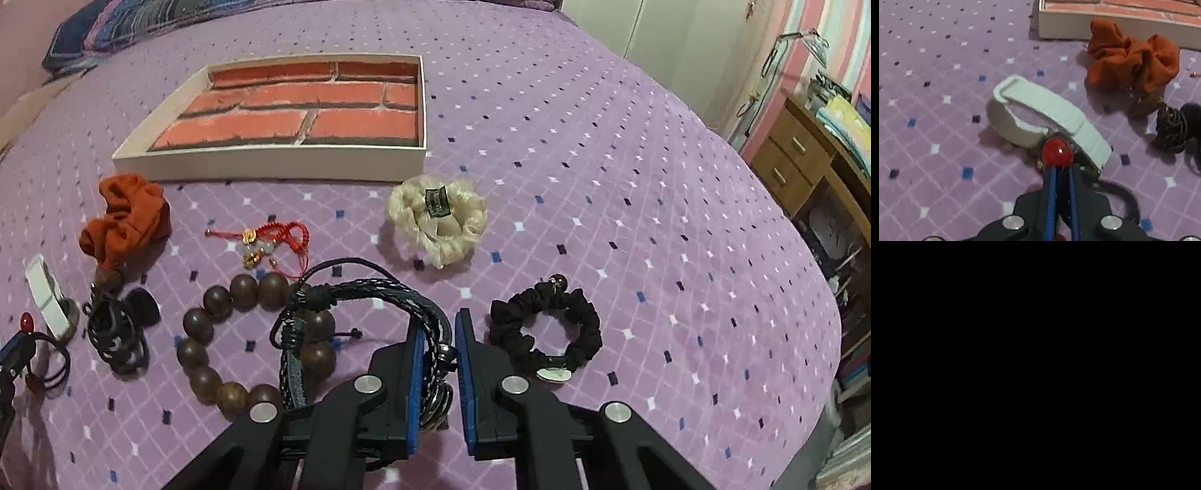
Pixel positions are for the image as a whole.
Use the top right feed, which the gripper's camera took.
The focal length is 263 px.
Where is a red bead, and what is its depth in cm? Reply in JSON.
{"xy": [1056, 153], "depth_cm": 12.2}
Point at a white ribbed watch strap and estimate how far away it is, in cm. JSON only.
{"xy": [1047, 113], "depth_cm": 14.7}
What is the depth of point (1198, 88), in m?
0.235
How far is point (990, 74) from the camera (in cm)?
23.3
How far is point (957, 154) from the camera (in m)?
0.163
